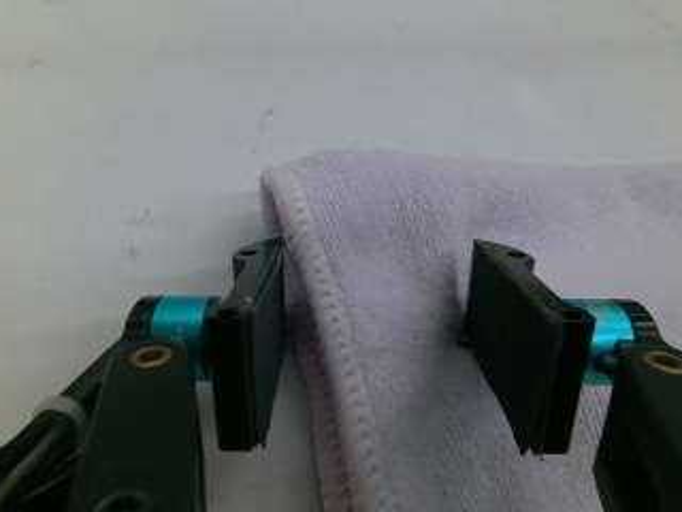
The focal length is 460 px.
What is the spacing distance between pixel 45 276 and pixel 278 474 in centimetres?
6.7

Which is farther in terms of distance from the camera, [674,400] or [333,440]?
[333,440]

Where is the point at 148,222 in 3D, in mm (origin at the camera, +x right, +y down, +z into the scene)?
(-48, -8, 115)

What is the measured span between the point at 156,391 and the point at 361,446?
1.45 inches

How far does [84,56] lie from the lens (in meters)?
0.141

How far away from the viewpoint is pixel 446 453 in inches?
3.45

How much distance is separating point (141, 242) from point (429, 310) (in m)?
0.071

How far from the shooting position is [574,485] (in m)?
0.088

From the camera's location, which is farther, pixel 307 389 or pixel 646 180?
pixel 646 180

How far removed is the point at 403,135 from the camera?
0.154 metres

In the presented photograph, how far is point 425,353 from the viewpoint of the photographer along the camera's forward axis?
9.7cm

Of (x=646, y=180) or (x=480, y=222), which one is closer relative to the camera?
(x=480, y=222)

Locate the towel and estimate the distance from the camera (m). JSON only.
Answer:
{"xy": [521, 203], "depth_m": 0.137}

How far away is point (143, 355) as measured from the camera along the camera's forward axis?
0.220ft

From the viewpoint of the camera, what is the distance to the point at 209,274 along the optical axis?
112 millimetres

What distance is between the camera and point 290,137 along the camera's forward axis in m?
0.142

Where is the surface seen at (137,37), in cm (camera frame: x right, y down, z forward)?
(-6.7, -7.2, 15.1)

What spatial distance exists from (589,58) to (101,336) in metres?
0.224
